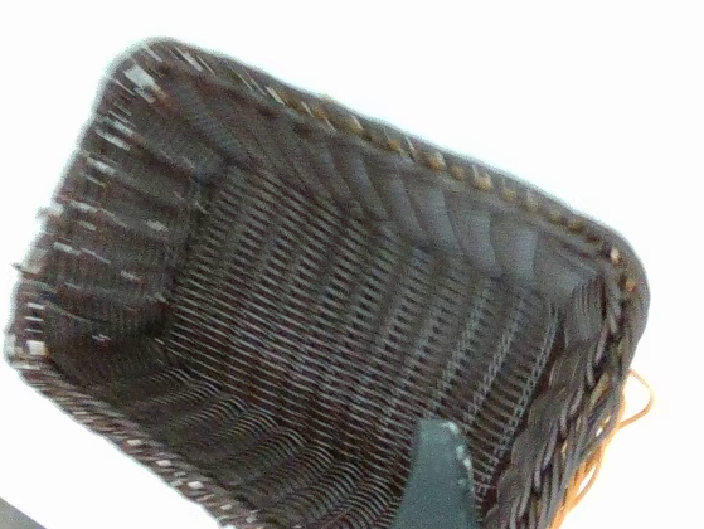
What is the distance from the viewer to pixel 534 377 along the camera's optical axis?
0.443 m

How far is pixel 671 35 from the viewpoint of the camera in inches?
17.66

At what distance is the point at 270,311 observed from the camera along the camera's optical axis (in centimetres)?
49.6

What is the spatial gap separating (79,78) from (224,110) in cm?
19.1

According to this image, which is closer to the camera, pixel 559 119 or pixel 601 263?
pixel 601 263

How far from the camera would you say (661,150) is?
1.462 ft

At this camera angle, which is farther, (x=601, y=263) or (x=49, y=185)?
(x=49, y=185)

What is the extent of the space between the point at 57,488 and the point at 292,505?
0.223 metres

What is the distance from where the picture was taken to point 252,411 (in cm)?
48.6

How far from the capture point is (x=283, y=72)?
525 millimetres

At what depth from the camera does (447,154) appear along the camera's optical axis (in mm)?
360

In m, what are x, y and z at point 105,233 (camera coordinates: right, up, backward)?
(-0.150, 0.019, -0.465)

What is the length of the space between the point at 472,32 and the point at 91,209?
10.23 inches

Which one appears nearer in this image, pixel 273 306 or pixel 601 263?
pixel 601 263

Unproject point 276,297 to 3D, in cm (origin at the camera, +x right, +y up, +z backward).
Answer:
(-4.9, -2.2, -49.6)

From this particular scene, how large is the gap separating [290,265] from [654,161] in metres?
0.227

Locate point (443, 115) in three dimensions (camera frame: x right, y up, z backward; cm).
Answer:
(5.8, 9.5, -48.8)

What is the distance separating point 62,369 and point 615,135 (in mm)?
348

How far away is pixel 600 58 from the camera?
0.463 meters

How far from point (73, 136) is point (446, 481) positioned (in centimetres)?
52.2

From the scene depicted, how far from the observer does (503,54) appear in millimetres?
481
